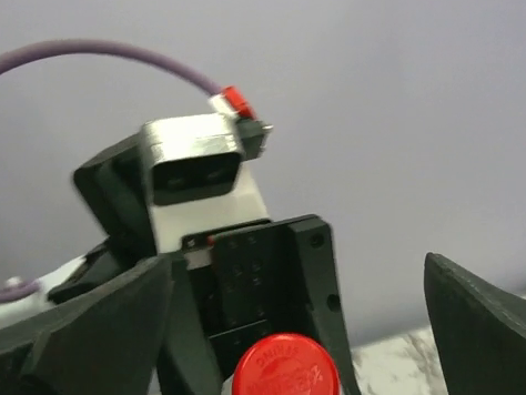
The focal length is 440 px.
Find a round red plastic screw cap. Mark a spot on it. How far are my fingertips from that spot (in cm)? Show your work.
Where the fingertips would meet: at (295, 265), depth ≈ 14.9 cm
Round red plastic screw cap: at (285, 387), depth ≈ 12.6 cm
Forward = object depth - fingertip depth = 12.6 - 14.9 = -2.3 cm
Right of the fingertips ≈ -0.2 cm
Down from the fingertips ≈ 3.3 cm
Distance = √(forward² + right² + down²) = √((-2.3)² + (-0.2)² + 3.3²) = 4.0 cm
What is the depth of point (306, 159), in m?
0.68
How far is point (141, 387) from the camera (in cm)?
12.3
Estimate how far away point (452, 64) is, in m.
0.68
